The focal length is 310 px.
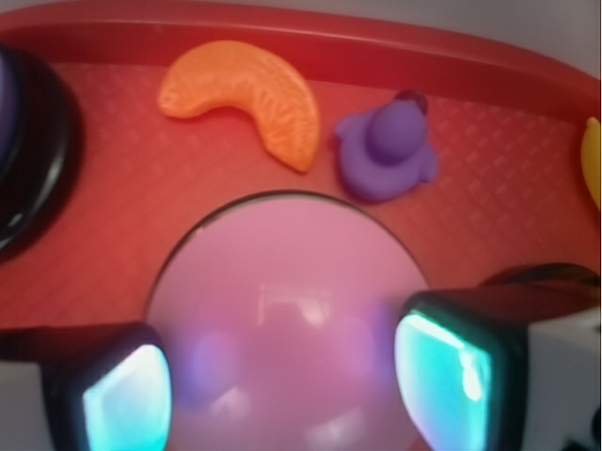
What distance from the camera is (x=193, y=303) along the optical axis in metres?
0.07

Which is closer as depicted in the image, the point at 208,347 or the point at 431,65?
the point at 208,347

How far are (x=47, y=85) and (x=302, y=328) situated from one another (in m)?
0.12

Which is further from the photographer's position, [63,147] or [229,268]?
[63,147]

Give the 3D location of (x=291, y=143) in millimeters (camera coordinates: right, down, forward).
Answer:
(2, -29, 105)

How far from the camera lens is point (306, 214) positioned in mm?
78

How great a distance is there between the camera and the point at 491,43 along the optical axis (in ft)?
0.35

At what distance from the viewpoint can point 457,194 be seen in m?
0.11

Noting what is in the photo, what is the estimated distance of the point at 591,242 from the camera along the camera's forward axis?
11.1cm

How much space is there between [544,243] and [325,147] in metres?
0.09

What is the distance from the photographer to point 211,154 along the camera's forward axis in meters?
0.11

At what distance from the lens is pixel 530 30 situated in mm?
100

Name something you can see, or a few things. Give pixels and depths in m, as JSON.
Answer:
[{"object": "pink dome", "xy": [293, 283], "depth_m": 0.075}, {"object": "purple duck", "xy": [386, 151], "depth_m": 0.093}]

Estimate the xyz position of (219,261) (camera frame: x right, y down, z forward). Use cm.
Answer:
(-1.6, 0.8, 7.5)

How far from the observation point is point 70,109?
0.343ft

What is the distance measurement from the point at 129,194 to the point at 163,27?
6.0 cm
